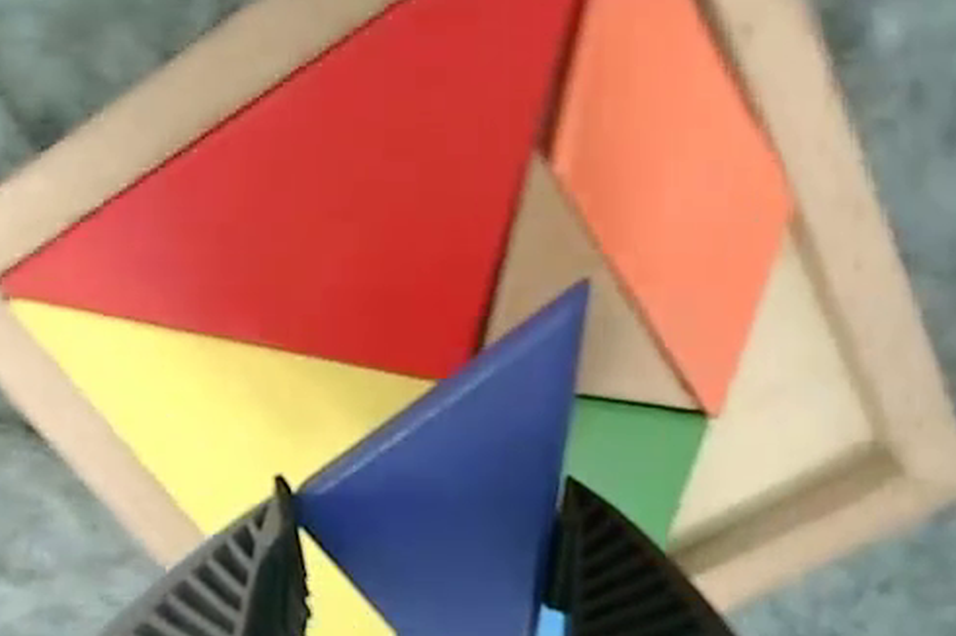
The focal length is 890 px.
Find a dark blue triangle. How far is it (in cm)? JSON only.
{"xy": [455, 508], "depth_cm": 11.5}
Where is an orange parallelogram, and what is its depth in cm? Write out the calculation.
Position in the image: (670, 159)
Edges: (581, 215), (758, 125)
Apparent span = √((758 - 581)² + (215 - 125)²) = 199 px
Physical span ≈ 2.3 cm
Depth = focal length × physical span / apparent span = 890 × 2.3 / 199 = 10.3 cm
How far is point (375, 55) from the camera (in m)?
0.102
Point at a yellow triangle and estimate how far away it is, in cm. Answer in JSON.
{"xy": [203, 412], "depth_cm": 12.4}
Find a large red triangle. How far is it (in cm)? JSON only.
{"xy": [340, 176], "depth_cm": 10.9}
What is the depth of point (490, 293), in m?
0.116
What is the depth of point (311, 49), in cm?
10.2
